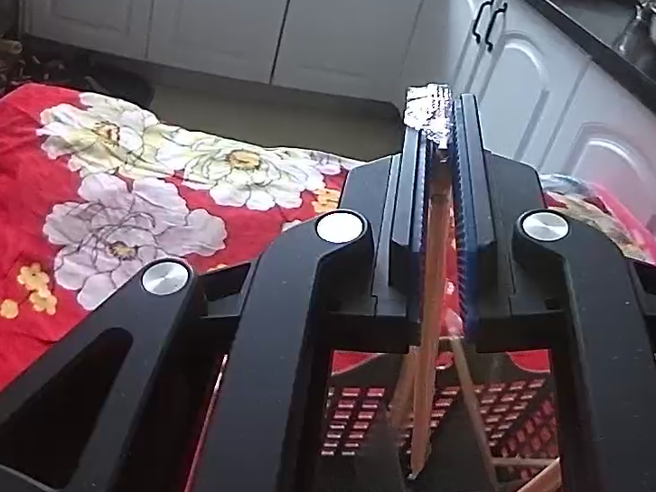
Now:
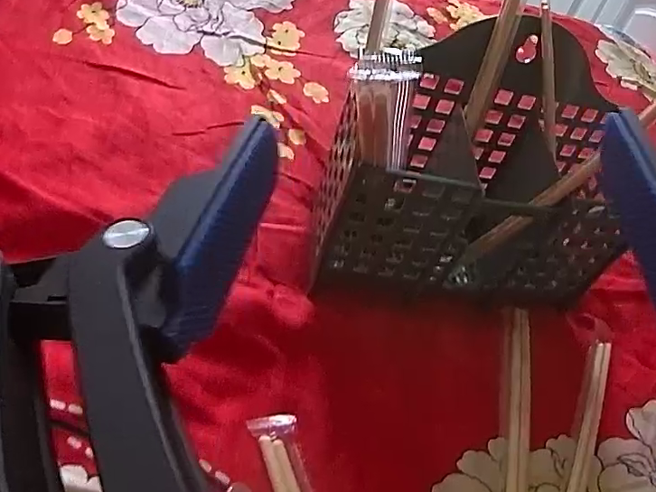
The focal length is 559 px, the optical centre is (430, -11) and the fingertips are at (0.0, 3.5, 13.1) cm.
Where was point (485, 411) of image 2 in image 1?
out of view
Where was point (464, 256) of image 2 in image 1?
out of view
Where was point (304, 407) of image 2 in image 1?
out of view
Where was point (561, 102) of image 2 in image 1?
[484, 385]
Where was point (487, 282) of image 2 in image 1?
out of view
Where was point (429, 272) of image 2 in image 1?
out of view
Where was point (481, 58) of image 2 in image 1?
[398, 372]
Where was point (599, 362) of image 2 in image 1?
out of view
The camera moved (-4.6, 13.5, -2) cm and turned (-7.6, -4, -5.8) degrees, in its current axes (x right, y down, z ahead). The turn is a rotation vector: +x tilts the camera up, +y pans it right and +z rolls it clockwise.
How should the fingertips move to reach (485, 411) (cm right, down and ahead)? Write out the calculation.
In image 1: out of view, so can't triangulate
Depth ≈ 22.8 cm
Right of the camera ≈ 2.9 cm
Down from the camera ≈ 21.9 cm
From the fingertips = (right, down, depth) - fingertips = (2.9, 21.9, 22.8) - (0.0, 3.5, 13.1) = (2.9, 18.4, 9.7) cm
Between the fingers? no
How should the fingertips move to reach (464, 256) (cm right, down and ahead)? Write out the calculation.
In image 1: out of view, so can't triangulate
Depth ≈ 28.1 cm
Right of the camera ≈ 1.9 cm
Down from the camera ≈ 14.7 cm
From the fingertips = (right, down, depth) - fingertips = (1.9, 14.7, 28.1) - (0.0, 3.5, 13.1) = (1.9, 11.2, 15.0) cm
Between the fingers? no
